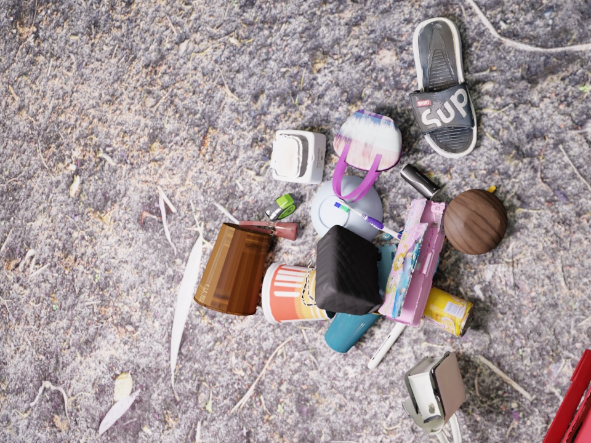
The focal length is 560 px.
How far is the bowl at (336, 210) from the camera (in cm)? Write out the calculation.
Endpoints: (310, 208), (382, 208)
Actual size ~ 14.2 cm
Size in the image = 382 - 310 = 72 px
Depth = focal length * actual size / size in the image = 560 * 14.2 / 72 = 110.4 cm
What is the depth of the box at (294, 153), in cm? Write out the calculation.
Endpoints: (270, 157), (325, 156)
Actual size ~ 10.9 cm
Size in the image = sqrt((325 - 270)**2 + (157 - 156)**2) = 55 px
Depth = focal length * actual size / size in the image = 560 * 10.9 / 55 = 111.0 cm
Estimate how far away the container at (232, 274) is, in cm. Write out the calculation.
Endpoints: (247, 228), (222, 313)
Actual size ~ 18.5 cm
Size in the image = sqrt((247 - 222)**2 + (313 - 228)**2) = 89 px
Depth = focal length * actual size / size in the image = 560 * 18.5 / 89 = 116.4 cm
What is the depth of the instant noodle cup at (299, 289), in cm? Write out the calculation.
Endpoints: (263, 314), (334, 314)
Actual size ~ 14.1 cm
Size in the image = 334 - 263 = 71 px
Depth = focal length * actual size / size in the image = 560 * 14.1 / 71 = 111.2 cm
